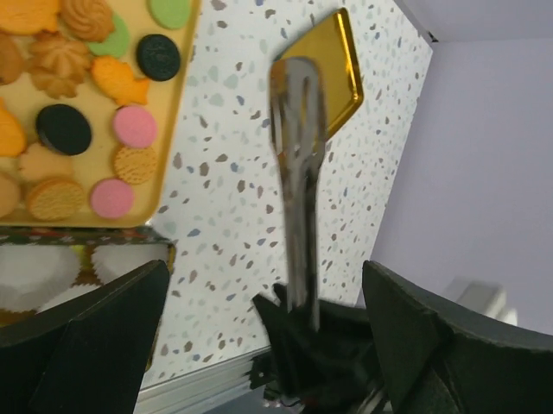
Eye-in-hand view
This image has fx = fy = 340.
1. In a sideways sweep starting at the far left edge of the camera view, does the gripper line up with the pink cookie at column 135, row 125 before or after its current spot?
before
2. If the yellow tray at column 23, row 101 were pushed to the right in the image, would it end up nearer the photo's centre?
yes
